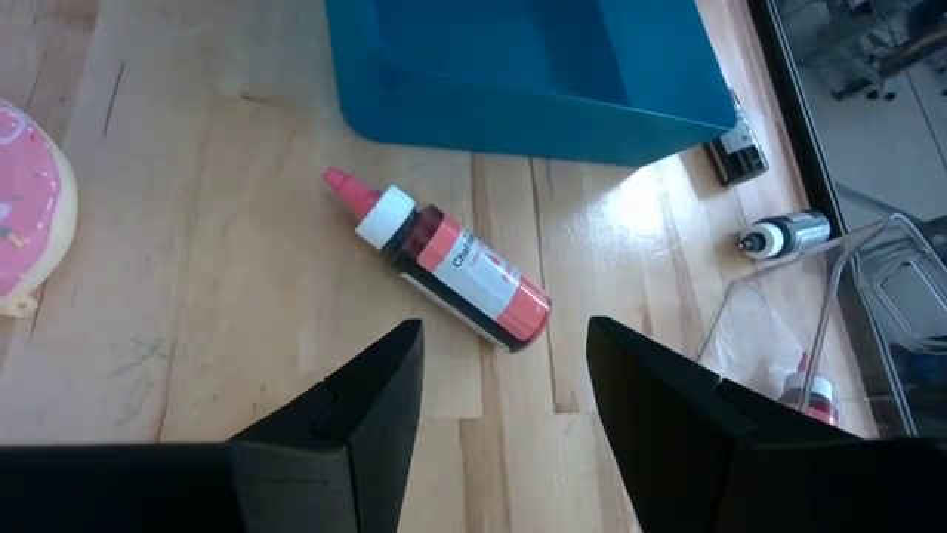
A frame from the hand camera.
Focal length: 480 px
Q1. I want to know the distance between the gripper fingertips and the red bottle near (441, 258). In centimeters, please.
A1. ~10.3 cm.

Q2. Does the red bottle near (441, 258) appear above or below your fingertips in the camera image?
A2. Above.

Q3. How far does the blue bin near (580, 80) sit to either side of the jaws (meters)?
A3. Right by 0.068 m.

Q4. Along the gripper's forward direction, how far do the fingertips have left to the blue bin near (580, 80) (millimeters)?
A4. ~281 mm.

